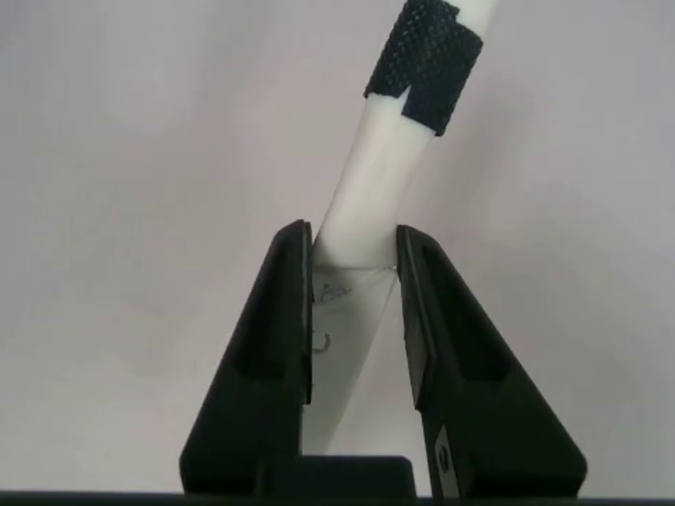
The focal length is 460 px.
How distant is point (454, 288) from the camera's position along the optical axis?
0.096 metres

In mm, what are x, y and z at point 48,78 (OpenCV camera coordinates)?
(-168, -102, 258)

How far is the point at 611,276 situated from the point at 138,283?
268mm

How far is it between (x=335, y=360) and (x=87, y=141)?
0.703 feet

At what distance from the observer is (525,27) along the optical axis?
0.302m

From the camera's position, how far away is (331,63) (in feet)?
0.920

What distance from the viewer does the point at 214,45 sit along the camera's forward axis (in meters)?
0.274

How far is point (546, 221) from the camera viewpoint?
275 mm

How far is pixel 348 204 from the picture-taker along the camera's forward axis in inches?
4.31

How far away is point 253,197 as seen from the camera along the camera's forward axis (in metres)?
0.256

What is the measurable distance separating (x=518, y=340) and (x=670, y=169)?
0.500 feet

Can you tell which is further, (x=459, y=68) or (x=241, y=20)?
(x=241, y=20)

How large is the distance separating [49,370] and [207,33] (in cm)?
21.1

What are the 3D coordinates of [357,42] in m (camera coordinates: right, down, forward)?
(0.012, -0.131, 0.286)

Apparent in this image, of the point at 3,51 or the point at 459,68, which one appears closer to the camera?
the point at 459,68

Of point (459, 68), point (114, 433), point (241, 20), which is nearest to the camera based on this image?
point (459, 68)

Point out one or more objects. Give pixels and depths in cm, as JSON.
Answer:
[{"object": "white utensil", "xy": [386, 176], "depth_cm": 10.6}]

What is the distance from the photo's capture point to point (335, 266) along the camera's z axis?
0.114 metres
